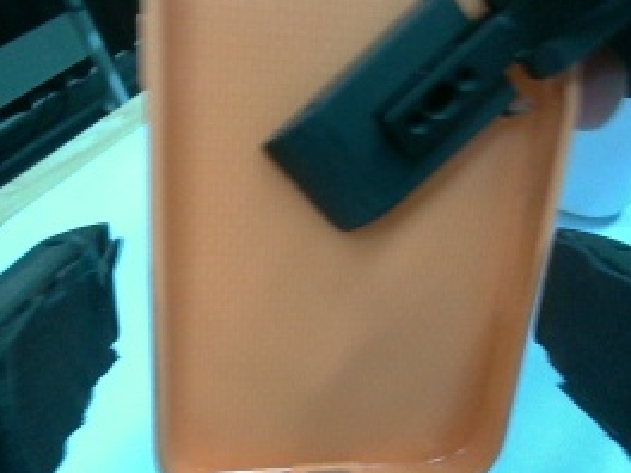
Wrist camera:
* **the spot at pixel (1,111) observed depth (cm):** 192.4
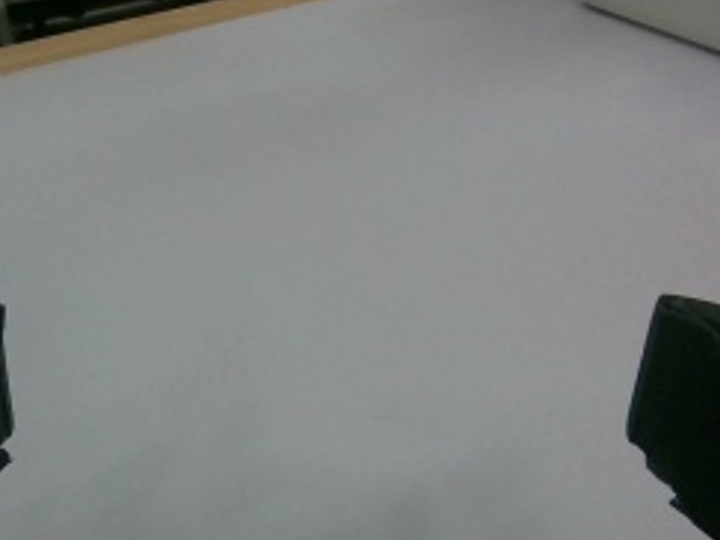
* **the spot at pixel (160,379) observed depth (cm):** 20.0
